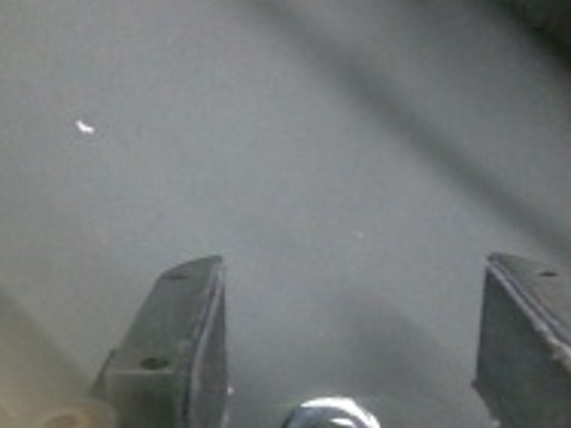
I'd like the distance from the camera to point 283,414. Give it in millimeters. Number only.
144

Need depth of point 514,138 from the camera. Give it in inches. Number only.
6.3

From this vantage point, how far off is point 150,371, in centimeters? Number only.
7.0

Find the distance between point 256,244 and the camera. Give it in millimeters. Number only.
153

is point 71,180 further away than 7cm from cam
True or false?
True.

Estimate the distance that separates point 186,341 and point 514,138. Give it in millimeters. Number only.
111

